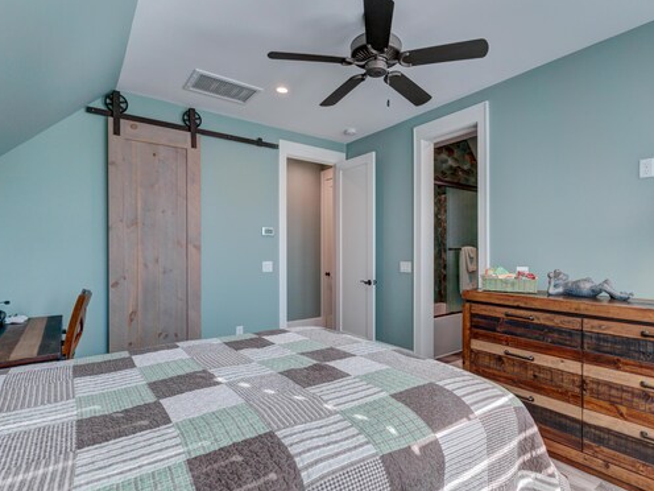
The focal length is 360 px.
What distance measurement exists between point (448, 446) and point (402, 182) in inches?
124

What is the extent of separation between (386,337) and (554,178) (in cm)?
234

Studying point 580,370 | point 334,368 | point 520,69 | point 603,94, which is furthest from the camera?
point 520,69

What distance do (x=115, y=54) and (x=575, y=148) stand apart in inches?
127

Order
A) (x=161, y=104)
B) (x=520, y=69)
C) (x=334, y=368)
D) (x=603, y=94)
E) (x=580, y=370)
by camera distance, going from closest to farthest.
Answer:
(x=334, y=368) < (x=580, y=370) < (x=603, y=94) < (x=520, y=69) < (x=161, y=104)

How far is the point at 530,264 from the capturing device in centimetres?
260

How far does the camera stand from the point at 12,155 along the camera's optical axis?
2.96 m

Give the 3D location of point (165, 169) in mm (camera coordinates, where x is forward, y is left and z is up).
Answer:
(3506, 1462, 693)

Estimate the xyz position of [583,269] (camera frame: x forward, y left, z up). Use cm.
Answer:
(229, -177, -17)

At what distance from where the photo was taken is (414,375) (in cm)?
128

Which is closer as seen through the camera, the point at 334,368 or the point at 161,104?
the point at 334,368

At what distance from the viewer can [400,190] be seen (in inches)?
151

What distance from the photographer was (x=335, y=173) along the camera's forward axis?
180 inches

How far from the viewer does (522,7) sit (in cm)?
195

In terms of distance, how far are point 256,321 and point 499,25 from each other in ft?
11.0

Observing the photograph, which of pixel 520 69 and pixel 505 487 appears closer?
pixel 505 487

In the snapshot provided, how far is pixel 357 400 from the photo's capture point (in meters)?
1.07

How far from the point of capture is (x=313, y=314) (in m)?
5.58

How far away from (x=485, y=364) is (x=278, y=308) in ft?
7.79

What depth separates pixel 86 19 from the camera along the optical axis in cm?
191

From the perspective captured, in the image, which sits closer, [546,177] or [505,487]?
[505,487]

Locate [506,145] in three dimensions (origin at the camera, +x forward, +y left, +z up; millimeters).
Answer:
(2791, -1468, 806)

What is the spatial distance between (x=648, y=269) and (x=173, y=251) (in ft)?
12.1
